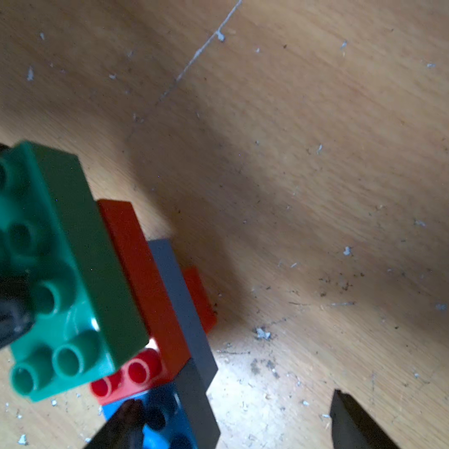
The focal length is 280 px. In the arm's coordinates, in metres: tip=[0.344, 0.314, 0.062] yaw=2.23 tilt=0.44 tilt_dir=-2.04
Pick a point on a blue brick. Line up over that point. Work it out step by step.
Blue brick: pixel (182, 432)
Where the gripper would land: (250, 349)
Offset right in the image ≈ -0.015 m
Offset up in the image ≈ -0.005 m
Image right, in the arm's axes = (cos(yaw), sin(yaw)) = (cos(2.23), sin(2.23)) = (-0.612, 0.790)
Image up, in the arm's axes = (-sin(yaw), cos(yaw)) = (-0.790, -0.612)
Move = offset right · image right + offset up · image up = -0.015 · (-0.612, 0.790) + (-0.005) · (-0.790, -0.612) = (0.013, -0.009) m
Goal = tip + move = (0.344, 0.314) + (0.013, -0.009) = (0.357, 0.305) m
Distance to move = √(0.013² + (-0.009)²) = 0.016 m
Lined up before moving (within 0.02 m)? 0.016 < 0.02, so yes
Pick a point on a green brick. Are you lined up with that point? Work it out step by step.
Green brick: pixel (25, 209)
Where the gripper would land: (250, 349)
Offset right in the image ≈ -0.051 m
Offset up in the image ≈ 0.062 m
Image right, in the arm's axes = (cos(yaw), sin(yaw)) = (cos(2.23), sin(2.23)) = (-0.612, 0.790)
Image up, in the arm's axes = (-sin(yaw), cos(yaw)) = (-0.790, -0.612)
Move = offset right · image right + offset up · image up = -0.051 · (-0.612, 0.790) + 0.062 · (-0.790, -0.612) = (-0.018, -0.078) m
Goal = tip + move = (0.344, 0.314) + (-0.018, -0.078) = (0.326, 0.236) m
Distance to move = √((-0.018)² + (-0.078)²) = 0.080 m
Lined up (within 0.02 m)? 0.080 ≥ 0.02, so no
